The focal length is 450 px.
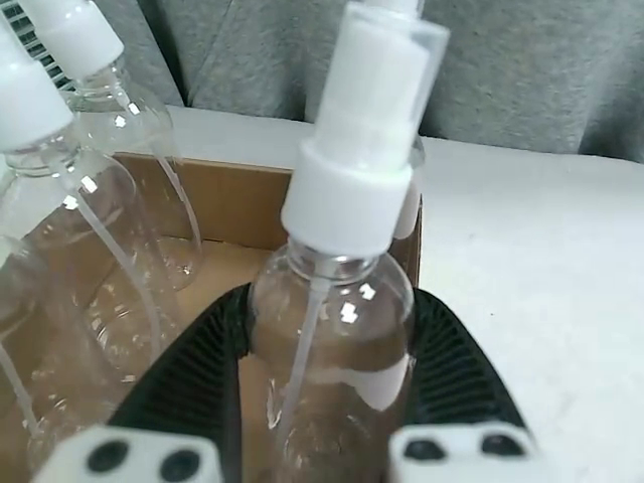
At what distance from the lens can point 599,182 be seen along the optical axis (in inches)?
12.66

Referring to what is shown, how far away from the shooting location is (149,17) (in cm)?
36.6

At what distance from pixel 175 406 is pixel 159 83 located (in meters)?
0.37

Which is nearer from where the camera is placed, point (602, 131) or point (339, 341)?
point (339, 341)

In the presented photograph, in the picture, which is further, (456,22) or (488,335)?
(456,22)

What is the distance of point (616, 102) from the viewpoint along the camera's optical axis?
318 millimetres

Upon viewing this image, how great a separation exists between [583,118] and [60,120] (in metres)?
0.33

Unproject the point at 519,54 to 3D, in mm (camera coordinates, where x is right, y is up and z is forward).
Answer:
(127, 126, 306)

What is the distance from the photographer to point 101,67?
16.6cm

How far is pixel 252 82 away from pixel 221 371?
0.32m

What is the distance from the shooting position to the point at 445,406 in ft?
0.29

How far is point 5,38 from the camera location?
0.12 m

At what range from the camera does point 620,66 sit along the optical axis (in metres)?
0.30

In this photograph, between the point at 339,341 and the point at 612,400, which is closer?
the point at 339,341

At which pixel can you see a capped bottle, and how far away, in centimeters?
(337, 352), 11.4 centimeters

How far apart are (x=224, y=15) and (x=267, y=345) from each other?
0.30 m

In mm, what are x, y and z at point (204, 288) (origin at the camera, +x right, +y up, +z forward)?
(-65, -24, 234)

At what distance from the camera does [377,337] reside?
0.11m
